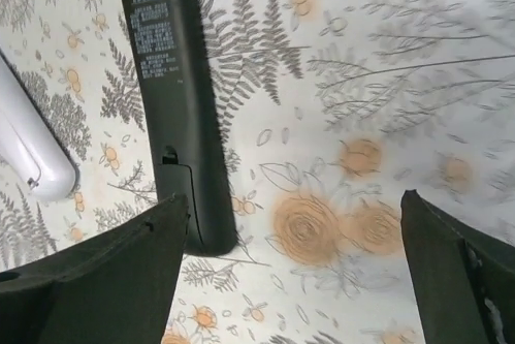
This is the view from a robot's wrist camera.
- tool tip to the white remote, distance please
Use inches. A rough figure will do. Digits only.
= 10
